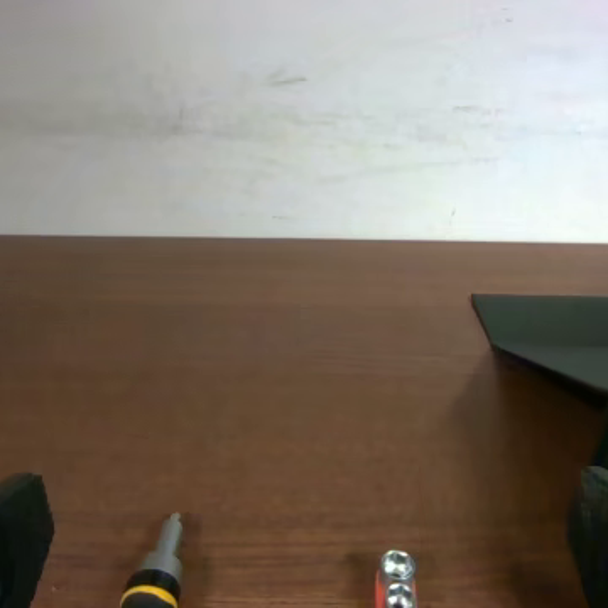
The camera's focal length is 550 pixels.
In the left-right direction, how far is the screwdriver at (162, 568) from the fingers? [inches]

Just about 2.6 inches left.

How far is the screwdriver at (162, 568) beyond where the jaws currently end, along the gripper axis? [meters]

About 0.098 meters along the axis.

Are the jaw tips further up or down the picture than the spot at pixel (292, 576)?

In the picture, the jaw tips appear further up.

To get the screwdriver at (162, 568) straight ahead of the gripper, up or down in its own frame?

The gripper should go down.

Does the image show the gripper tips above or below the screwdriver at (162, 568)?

The gripper tips appear above the screwdriver at (162, 568) in the image.

